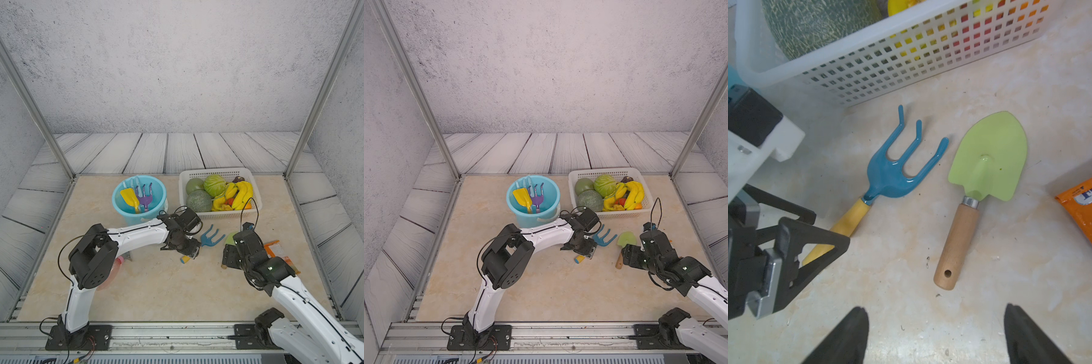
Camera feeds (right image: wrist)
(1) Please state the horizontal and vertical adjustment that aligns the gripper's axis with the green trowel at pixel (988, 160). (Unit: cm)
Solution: right: 5.3 cm and up: 2.0 cm
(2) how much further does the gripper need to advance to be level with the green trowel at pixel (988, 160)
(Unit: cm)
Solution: about 14.0 cm
